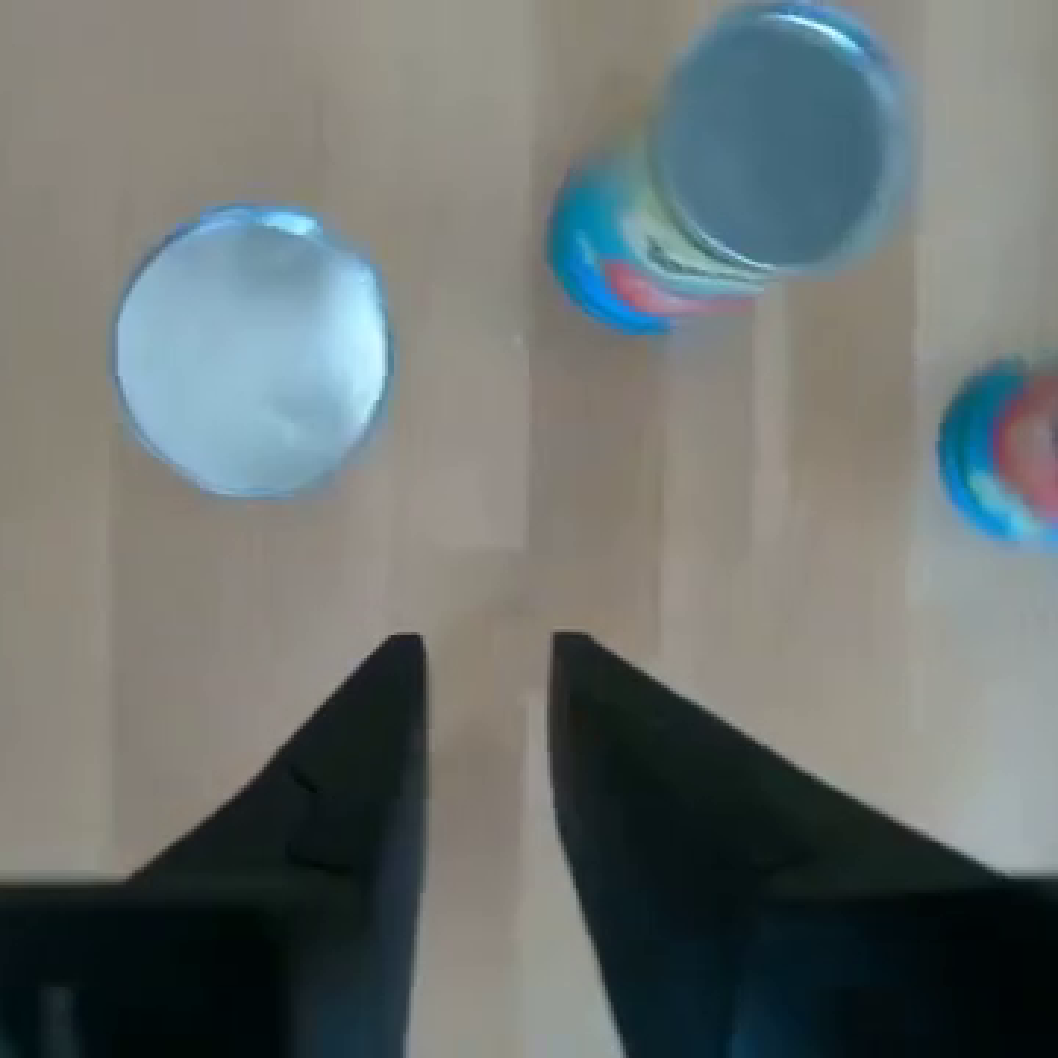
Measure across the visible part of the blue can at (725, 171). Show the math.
Physical span ~ 5.8 cm
Edge pixels: (661, 107), (826, 272)
Apparent span = sqrt((826 - 661)**2 + (272 - 107)**2) = 233 px
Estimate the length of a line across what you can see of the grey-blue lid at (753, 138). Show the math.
Physical span ~ 6.5 cm
Edge pixels: (653, 138), (909, 138)
Apparent span = 909 - 653 = 256 px
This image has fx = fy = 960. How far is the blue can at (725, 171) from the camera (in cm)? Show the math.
Distance from the camera = focal length * physical span / apparent span = 960 * 5.8 / 233 = 23.9 cm
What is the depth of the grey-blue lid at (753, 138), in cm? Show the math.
Distance from the camera = focal length * physical span / apparent span = 960 * 6.5 / 256 = 24.4 cm
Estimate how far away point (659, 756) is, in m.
0.08
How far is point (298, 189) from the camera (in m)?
0.32
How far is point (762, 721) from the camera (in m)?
0.34
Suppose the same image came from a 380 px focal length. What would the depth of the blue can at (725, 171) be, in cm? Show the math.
Distance from the camera = focal length * physical span / apparent span = 380 * 5.8 / 233 = 9.5 cm
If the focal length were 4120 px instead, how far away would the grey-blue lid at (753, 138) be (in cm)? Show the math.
Distance from the camera = focal length * physical span / apparent span = 4120 * 6.5 / 256 = 104.6 cm
